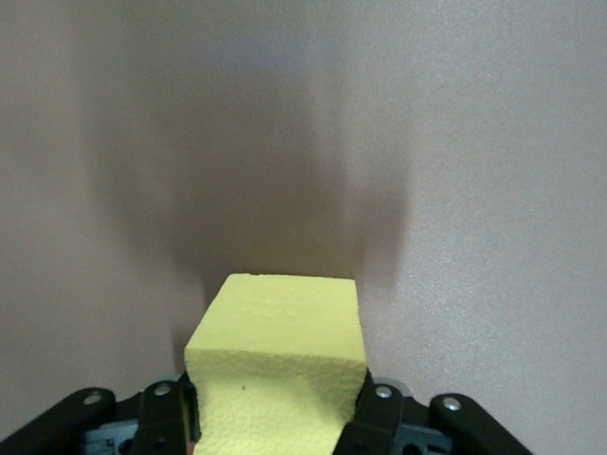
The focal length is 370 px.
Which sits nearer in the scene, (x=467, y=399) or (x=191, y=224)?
(x=467, y=399)

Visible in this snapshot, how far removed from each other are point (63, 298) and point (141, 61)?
12.7 centimetres

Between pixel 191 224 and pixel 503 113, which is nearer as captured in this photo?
pixel 503 113

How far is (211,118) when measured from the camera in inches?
6.22

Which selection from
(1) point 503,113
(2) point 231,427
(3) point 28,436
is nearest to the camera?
(3) point 28,436

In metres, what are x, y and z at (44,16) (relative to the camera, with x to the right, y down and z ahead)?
(-0.112, -0.092, 0.156)

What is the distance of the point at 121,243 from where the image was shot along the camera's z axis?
7.02 inches

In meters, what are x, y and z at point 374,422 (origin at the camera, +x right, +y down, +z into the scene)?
(0.018, 0.049, 0.095)

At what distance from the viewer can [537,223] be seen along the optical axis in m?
0.152

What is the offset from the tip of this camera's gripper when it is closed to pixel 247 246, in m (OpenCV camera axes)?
(-0.017, -0.055, 0.007)

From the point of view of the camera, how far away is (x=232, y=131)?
15.8cm

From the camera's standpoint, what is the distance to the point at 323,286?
0.160 m

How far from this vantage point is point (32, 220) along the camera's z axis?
0.595ft

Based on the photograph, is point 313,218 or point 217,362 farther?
point 313,218

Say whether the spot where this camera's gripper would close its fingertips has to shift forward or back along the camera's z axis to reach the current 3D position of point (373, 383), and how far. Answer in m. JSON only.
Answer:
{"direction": "back", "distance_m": 0.044}

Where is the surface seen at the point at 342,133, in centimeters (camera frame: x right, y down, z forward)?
(1.5, -4.1, 15.3)

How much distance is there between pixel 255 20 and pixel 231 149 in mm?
52

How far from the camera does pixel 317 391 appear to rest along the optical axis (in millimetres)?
116

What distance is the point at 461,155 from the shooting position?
14.9 centimetres

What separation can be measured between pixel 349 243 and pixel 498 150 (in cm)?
7.1

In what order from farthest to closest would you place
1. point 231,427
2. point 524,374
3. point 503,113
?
point 524,374 → point 503,113 → point 231,427

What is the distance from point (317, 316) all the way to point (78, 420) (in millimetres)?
78

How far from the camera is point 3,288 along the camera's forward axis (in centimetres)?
19.4

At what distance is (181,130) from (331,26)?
7.6 cm

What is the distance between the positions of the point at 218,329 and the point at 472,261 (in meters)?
0.110

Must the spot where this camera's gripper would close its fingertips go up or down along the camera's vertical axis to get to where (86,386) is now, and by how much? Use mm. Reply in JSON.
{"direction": "down", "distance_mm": 24}

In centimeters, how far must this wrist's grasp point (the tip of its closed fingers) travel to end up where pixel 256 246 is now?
5.7
